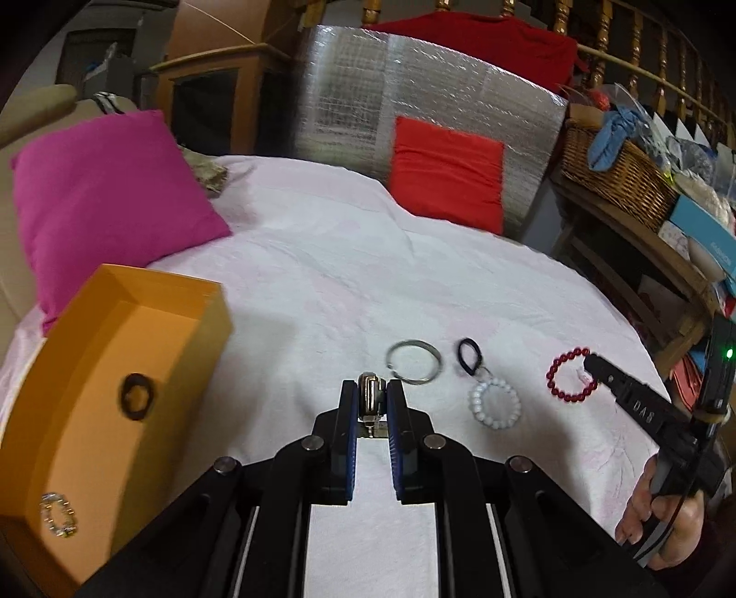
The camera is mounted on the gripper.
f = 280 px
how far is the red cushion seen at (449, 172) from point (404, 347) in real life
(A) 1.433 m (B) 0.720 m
B

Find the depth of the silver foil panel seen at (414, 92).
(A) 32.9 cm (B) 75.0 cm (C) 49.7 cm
B

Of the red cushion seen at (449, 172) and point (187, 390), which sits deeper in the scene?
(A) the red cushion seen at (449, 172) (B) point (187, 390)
A

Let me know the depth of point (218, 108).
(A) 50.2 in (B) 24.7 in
B

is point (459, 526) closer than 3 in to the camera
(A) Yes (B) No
A

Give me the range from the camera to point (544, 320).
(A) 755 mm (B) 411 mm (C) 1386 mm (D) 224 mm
B

